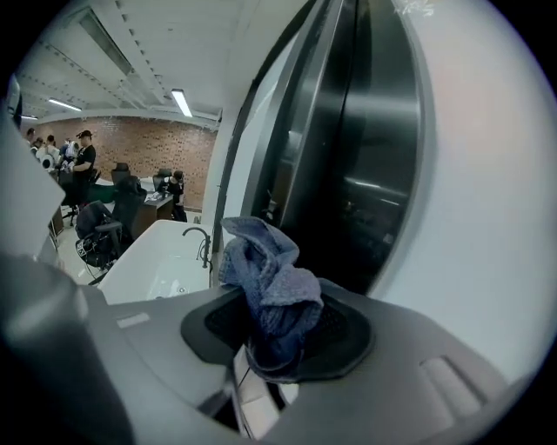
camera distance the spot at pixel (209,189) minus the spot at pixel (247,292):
2.230 metres
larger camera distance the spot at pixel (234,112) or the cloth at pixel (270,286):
the spot at pixel (234,112)
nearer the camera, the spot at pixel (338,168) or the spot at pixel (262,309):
the spot at pixel (262,309)
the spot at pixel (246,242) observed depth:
0.099 metres
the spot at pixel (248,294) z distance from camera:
0.084 metres
